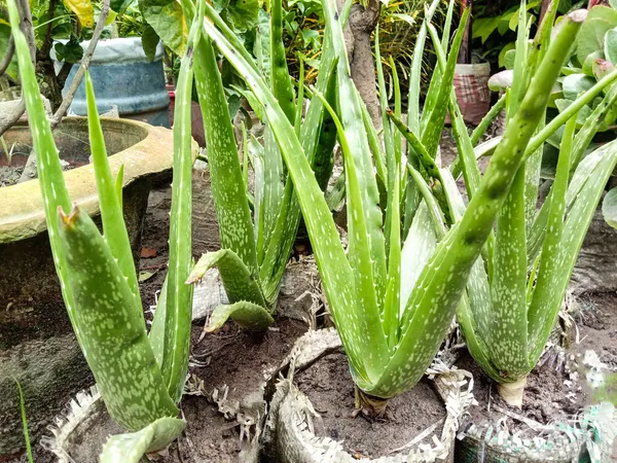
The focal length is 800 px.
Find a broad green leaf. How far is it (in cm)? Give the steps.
Pixel: (179, 232)
Opposite edges: (176, 401), (201, 0)
Span in the image = sqrt((201 - 176)^2 + (401 - 0)^2) = 402 px
Real span: about 38.6 cm
Depth = focal length * real span / span in the image = 800 * 38.6 / 402 = 76.8 cm
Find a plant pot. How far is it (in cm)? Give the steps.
Pixel: (124, 81)
Opposite edges: (52, 51), (169, 101)
Span in the image = sqrt((169 - 52)^2 + (101 - 51)^2) = 127 px
Real span: about 32.7 cm
Depth = focal length * real span / span in the image = 800 * 32.7 / 127 = 206.0 cm
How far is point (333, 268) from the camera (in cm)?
80.1
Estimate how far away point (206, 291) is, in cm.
108.4
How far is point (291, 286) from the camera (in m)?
1.11
